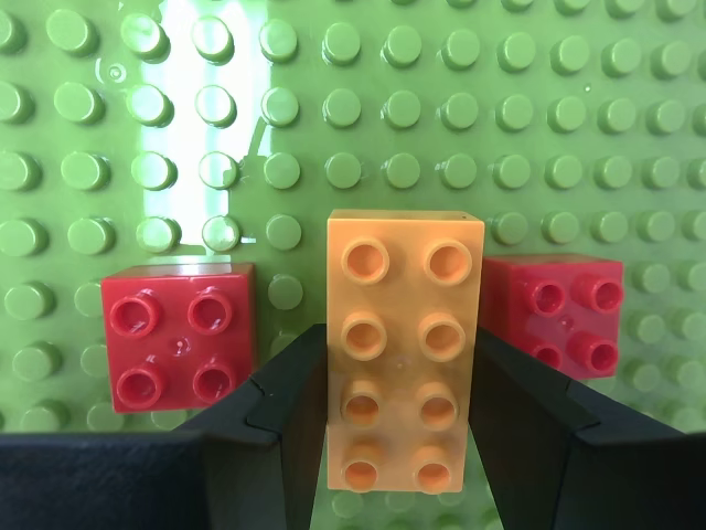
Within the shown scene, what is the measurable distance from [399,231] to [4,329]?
105 mm

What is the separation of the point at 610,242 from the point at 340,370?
0.299 feet

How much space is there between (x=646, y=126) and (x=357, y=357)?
0.364ft

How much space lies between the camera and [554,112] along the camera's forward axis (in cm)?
12.1

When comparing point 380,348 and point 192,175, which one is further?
point 192,175

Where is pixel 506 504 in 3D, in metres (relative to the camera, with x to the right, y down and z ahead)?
(0.027, 0.044, 0.079)

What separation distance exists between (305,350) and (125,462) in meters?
0.053

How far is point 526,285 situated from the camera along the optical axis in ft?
0.362

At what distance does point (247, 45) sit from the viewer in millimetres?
110

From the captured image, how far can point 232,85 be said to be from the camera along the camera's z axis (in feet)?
0.363

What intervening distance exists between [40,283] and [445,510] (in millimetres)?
135

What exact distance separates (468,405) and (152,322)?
2.84 inches

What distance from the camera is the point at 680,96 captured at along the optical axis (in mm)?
128

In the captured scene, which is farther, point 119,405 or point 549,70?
point 549,70

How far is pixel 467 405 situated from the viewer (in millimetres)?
97

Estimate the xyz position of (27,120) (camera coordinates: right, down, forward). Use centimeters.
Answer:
(-8.1, -3.5, 10.5)

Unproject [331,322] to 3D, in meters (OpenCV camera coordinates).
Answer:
(-0.006, 0.012, 0.094)

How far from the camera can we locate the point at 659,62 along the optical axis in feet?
0.407

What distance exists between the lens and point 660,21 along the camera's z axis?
124 mm

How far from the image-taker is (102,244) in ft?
0.360

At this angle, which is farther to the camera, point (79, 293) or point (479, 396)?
point (79, 293)
